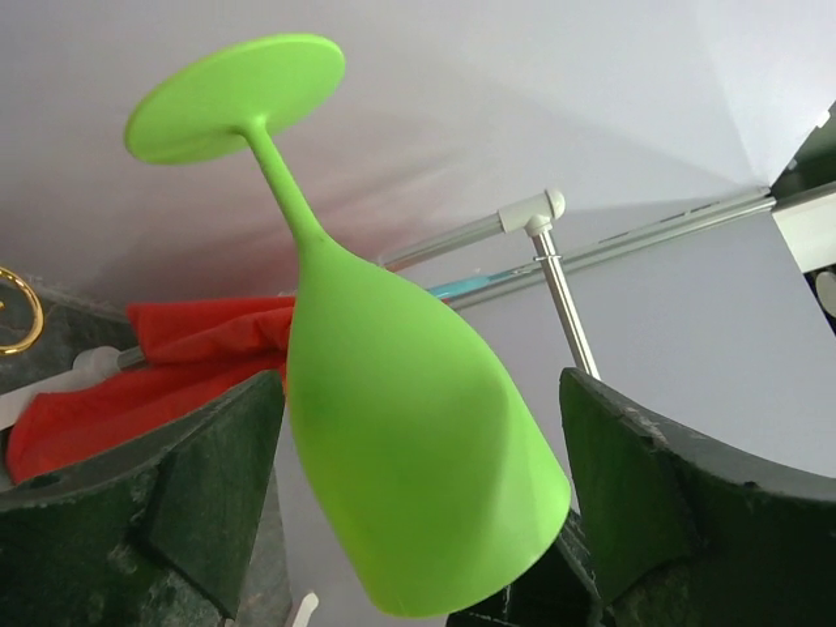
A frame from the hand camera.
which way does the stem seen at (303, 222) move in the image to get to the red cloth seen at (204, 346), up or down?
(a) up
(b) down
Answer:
(b) down
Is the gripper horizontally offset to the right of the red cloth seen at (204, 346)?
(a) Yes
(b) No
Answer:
(a) Yes
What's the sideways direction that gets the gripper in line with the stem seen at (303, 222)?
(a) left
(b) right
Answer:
(a) left
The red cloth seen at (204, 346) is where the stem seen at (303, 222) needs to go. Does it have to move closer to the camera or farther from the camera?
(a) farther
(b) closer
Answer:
(a) farther
